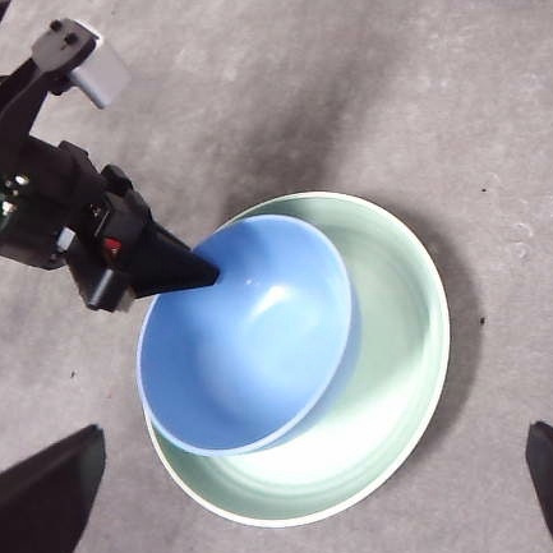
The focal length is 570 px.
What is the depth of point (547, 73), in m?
0.354
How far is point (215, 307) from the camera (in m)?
0.357
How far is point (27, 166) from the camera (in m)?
0.266
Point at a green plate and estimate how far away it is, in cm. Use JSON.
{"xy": [303, 480], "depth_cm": 33.0}
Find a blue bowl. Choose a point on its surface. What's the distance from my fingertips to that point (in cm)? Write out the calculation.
Where the fingertips would meet: at (320, 441), depth ≈ 12.3 cm
Blue bowl: at (247, 355), depth ≈ 35.5 cm
Forward = object depth − fingertip depth = 35.5 − 12.3 = 23.2 cm
Right of the fingertips ≈ -4.3 cm
Down from the fingertips ≈ 0.3 cm
Distance = √(forward² + right² + down²) = √(23.2² + (-4.3)² + 0.3²) = 23.6 cm
